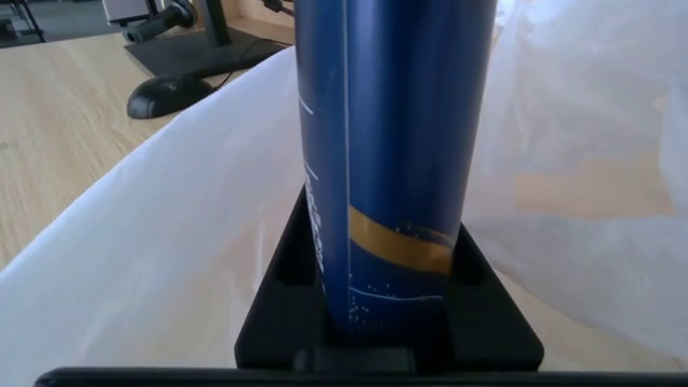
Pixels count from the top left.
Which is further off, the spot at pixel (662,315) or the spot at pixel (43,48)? The spot at pixel (43,48).
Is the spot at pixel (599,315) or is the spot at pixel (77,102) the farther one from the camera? The spot at pixel (77,102).
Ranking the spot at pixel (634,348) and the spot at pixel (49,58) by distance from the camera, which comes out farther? The spot at pixel (49,58).
